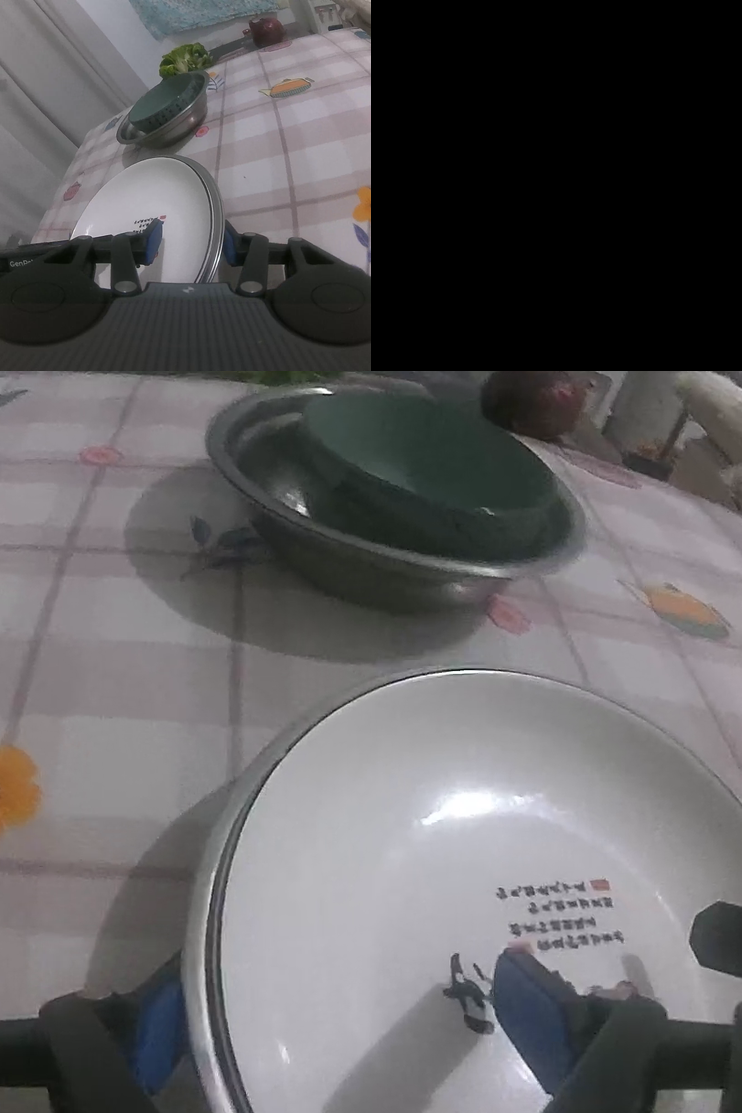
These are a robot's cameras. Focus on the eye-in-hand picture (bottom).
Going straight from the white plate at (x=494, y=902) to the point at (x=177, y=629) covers 151 mm.
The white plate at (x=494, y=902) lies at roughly 189 mm from the camera.
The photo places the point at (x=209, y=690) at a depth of 232 mm.
